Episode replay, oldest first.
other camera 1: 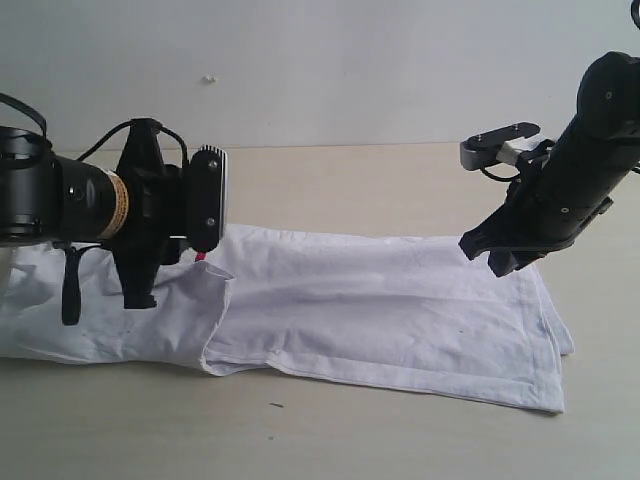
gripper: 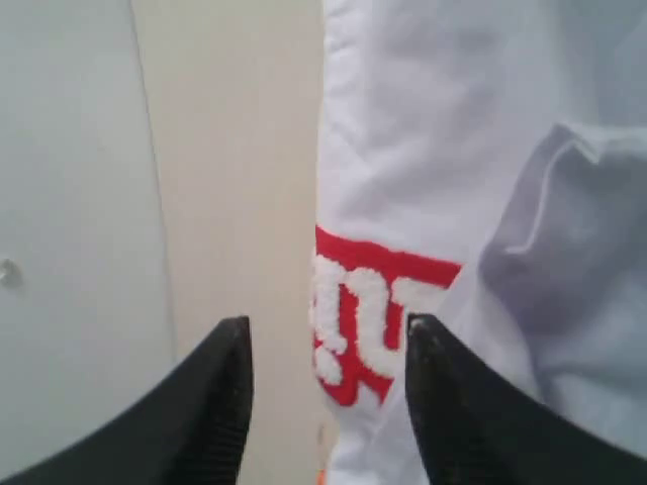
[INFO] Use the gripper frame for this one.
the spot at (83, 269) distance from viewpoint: 40.4 cm
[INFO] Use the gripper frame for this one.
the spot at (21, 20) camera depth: 36.1 cm
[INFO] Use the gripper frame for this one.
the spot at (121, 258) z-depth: 42.6 cm
